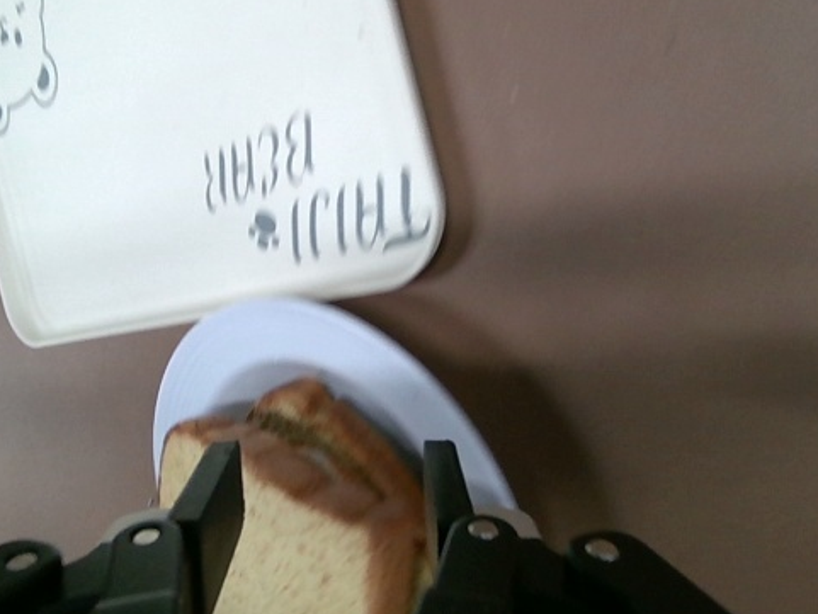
Sideways adjustment for the plate at (x=252, y=347)?
a) right: 45 mm
b) left: 45 mm
b)
Advance the TCP 100 mm along its approach direction: would it remain short of the plate at (x=252, y=347)?
a) Yes
b) No
a)
